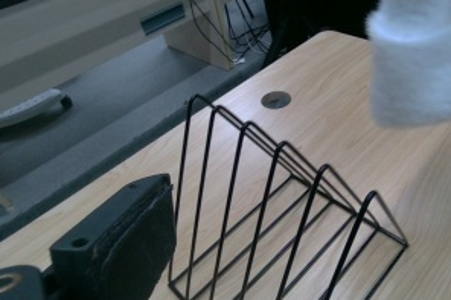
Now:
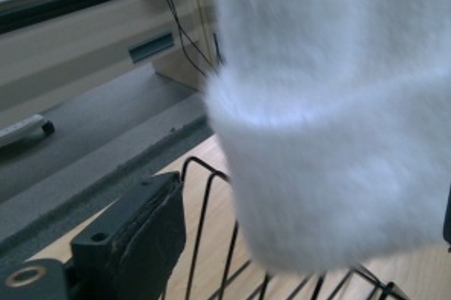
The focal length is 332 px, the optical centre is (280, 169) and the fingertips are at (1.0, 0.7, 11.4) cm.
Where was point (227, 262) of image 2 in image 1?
[225, 218]
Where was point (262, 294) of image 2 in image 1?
[254, 248]
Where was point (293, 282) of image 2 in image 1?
[284, 238]
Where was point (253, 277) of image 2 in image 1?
[248, 232]
